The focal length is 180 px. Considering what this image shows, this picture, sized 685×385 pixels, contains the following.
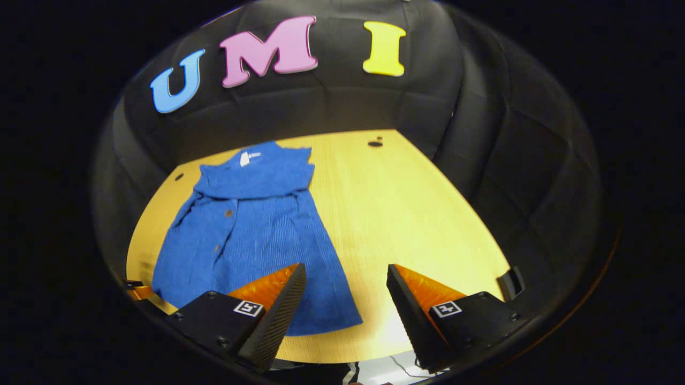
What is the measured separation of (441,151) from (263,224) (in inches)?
34.39

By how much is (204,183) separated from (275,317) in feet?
1.669

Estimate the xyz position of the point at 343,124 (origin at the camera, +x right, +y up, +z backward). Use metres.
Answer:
(0.000, 0.337, -0.638)

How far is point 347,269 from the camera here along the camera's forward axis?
24.2 centimetres

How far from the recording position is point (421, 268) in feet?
0.767

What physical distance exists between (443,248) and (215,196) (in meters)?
0.523

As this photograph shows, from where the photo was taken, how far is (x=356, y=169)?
454mm

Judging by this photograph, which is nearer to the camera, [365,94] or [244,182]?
[244,182]

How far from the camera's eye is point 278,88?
452 mm

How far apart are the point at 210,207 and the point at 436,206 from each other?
0.539 m

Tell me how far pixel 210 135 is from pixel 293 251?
693 mm

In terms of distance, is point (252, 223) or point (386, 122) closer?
point (252, 223)

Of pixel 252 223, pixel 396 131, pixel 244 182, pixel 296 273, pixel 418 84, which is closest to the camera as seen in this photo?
pixel 296 273

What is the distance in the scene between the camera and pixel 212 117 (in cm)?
45.6

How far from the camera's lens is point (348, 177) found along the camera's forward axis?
1.391 ft

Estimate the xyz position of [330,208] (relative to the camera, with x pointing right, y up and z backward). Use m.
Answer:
(-0.027, -0.027, -0.344)

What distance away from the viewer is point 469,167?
642 mm

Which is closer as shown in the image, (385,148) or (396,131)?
(385,148)

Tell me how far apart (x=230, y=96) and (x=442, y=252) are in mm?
819

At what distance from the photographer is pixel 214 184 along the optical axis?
0.385 metres

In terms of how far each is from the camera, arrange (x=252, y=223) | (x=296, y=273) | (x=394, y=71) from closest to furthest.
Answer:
1. (x=296, y=273)
2. (x=252, y=223)
3. (x=394, y=71)

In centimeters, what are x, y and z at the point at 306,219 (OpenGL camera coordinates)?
(-6.8, -4.8, -30.8)

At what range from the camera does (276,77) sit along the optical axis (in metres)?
0.412
